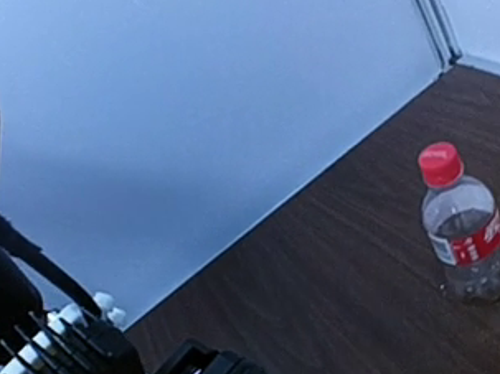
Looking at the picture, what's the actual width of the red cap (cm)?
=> 3.0 cm
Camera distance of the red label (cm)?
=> 42.4 cm
